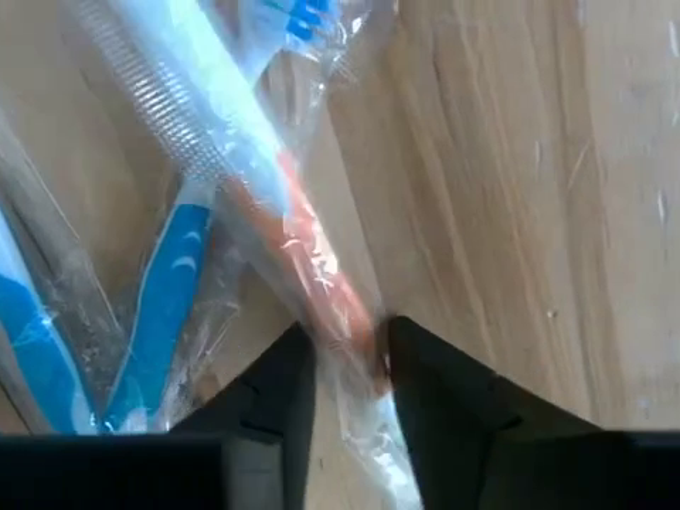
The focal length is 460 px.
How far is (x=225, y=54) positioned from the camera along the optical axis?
0.256 ft

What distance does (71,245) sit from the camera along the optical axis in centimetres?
8.7

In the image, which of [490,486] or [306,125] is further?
[306,125]

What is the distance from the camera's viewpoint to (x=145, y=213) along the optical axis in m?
0.086

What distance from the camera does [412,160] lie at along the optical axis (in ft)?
0.283

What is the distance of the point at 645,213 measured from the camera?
0.094 meters

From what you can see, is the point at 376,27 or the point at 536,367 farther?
the point at 536,367

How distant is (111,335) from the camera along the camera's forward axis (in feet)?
0.303

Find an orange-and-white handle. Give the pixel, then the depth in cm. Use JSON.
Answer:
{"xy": [278, 199], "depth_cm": 8.5}

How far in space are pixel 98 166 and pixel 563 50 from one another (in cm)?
8.6

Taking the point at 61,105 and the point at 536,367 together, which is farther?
the point at 536,367

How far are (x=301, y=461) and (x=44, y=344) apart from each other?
0.057m

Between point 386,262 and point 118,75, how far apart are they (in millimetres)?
59

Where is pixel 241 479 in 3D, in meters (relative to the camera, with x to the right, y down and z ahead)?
(-0.008, 0.019, 0.038)

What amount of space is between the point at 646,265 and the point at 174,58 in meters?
0.100

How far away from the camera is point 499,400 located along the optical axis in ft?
0.218

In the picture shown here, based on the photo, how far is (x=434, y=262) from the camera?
93 mm

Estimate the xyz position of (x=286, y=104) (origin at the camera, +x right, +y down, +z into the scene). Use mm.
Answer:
(-9, -27, 81)
